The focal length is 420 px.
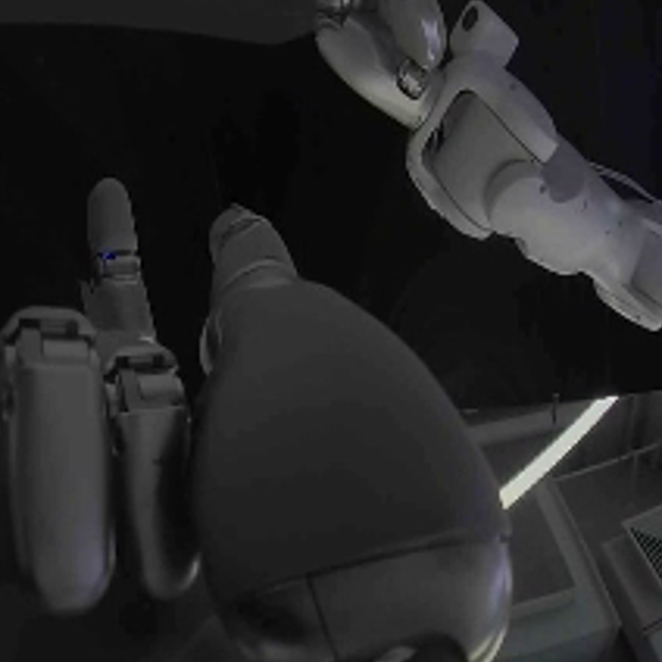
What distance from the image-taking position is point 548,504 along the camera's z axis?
2386mm

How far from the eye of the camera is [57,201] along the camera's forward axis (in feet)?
2.124

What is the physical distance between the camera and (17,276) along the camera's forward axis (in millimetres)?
621

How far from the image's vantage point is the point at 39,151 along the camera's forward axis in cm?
58.8

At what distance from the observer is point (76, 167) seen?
2.116ft

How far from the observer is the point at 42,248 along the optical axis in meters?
0.647

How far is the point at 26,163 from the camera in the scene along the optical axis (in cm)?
58.7
